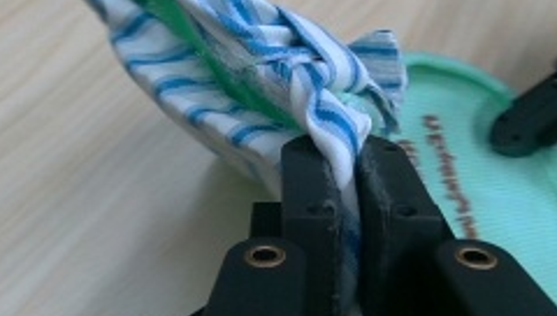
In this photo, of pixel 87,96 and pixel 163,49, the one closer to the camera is pixel 163,49.
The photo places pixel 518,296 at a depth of 6.2 centimetres.
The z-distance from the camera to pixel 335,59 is 10.6 centimetres.
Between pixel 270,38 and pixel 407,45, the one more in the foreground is pixel 270,38.
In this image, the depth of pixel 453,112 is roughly 25.7 centimetres.
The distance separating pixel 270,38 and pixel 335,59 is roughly 1.5 centimetres.
